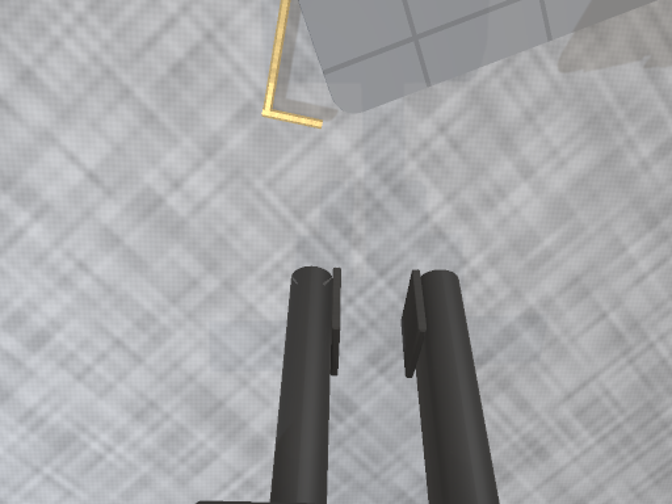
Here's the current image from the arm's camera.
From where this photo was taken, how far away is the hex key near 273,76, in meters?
Along the camera's viewing axis, the hex key near 273,76 is 0.176 meters out.
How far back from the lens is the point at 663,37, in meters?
The distance between the lens and the point at 663,37 is 0.191 meters.
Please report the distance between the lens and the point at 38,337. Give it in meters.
Along the camera's viewing axis, the point at 38,337 is 0.200 meters out.
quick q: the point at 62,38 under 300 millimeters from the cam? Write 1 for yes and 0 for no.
1
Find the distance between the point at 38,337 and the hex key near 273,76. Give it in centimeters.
Taking depth into account, the point at 38,337 and the hex key near 273,76 are 13.8 centimeters apart.
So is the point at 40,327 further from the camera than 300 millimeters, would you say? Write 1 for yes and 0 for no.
0
